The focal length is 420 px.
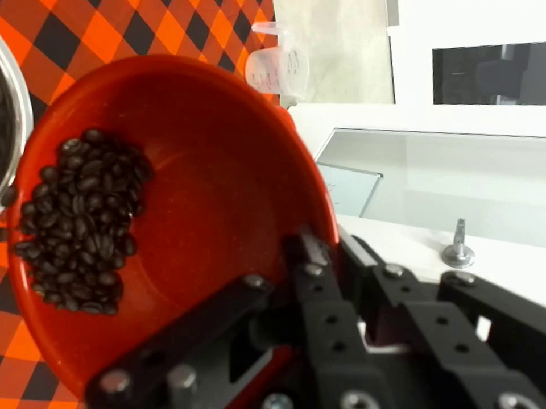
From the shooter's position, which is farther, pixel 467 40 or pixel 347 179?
pixel 467 40

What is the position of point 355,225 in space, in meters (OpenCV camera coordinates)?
(0.283, 0.074, 1.464)

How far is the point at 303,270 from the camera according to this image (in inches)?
5.13

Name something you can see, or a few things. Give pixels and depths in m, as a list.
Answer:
- red bowl (215, 187): 0.208 m

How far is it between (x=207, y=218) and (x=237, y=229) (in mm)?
17

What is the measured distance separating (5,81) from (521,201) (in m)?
1.635

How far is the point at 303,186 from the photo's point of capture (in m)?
0.172

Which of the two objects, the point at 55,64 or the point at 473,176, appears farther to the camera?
the point at 473,176

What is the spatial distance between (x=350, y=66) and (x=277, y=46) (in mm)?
2299

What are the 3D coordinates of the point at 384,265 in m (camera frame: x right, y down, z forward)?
(0.035, 0.019, 0.134)

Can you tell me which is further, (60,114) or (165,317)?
(165,317)

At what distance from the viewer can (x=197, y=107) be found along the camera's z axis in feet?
0.610

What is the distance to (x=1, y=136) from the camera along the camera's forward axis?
32.7 centimetres

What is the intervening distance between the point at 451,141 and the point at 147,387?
190.2 cm

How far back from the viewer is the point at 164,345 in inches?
3.62

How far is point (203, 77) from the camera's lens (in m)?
0.165

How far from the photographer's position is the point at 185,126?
0.198m

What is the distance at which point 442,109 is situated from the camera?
1865 mm
